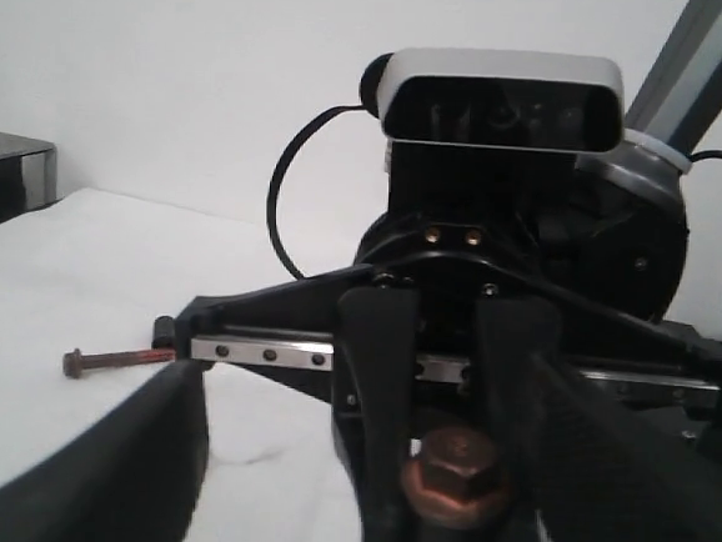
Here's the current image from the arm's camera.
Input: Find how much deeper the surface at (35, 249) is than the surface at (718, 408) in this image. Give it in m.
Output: Approx. 0.43 m
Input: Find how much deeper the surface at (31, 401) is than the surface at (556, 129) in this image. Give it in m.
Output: Approx. 0.21 m
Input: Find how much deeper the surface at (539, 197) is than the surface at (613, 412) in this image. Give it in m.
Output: Approx. 0.13 m
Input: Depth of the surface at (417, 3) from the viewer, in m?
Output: Approx. 0.67 m
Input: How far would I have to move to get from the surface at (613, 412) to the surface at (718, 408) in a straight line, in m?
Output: Approx. 0.12 m
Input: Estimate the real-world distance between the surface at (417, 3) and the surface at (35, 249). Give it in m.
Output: Approx. 0.48 m
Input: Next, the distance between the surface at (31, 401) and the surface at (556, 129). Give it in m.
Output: Approx. 0.37 m
